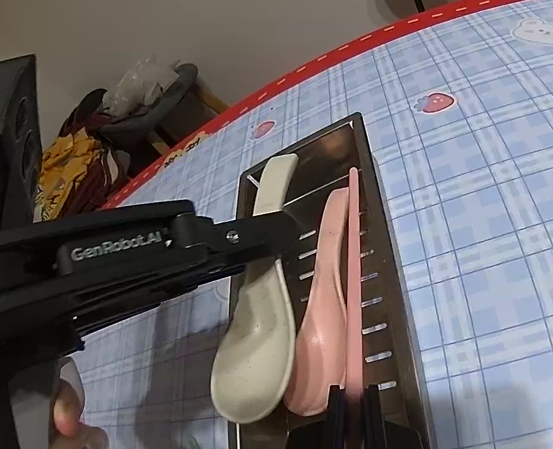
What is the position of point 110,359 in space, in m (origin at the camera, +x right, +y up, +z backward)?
(-0.179, -0.128, -0.344)

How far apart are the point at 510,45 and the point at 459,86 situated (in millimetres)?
72

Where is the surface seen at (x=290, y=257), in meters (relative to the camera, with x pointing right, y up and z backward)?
(0.009, -0.022, -0.250)

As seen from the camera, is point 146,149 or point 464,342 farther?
point 146,149

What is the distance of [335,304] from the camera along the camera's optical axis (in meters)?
0.183

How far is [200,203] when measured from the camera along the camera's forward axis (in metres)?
0.376

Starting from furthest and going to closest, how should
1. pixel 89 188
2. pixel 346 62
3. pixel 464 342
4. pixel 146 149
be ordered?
1. pixel 146 149
2. pixel 89 188
3. pixel 346 62
4. pixel 464 342

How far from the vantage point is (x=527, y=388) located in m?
0.120

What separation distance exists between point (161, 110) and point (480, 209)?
947 mm

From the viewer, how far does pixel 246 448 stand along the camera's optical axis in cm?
15.5

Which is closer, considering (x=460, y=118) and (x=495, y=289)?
(x=495, y=289)

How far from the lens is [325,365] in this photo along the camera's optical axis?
164 millimetres

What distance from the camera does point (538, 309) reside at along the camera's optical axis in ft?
0.446

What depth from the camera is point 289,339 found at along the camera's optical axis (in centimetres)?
13.9

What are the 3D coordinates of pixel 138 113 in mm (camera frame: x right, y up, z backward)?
(-394, 322, -968)

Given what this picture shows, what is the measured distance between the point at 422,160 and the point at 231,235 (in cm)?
14.8

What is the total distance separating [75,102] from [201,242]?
4.574 feet

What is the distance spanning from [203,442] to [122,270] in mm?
177

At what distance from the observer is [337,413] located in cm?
9.8

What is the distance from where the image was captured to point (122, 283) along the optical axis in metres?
0.098

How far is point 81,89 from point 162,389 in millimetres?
1269

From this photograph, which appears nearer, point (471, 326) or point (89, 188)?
point (471, 326)

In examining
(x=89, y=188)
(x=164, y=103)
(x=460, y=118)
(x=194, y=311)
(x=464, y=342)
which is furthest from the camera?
(x=164, y=103)
